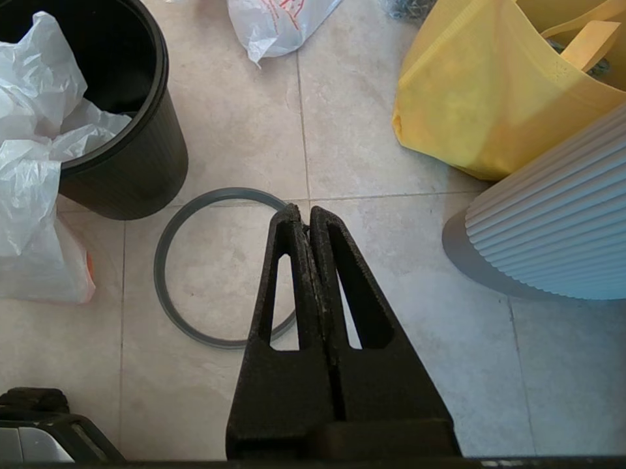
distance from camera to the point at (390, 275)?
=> approx. 66.4 cm
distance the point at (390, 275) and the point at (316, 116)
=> approx. 28.8 cm
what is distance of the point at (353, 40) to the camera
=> approx. 73.4 cm
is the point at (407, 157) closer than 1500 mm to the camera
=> yes
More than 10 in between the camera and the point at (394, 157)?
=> yes
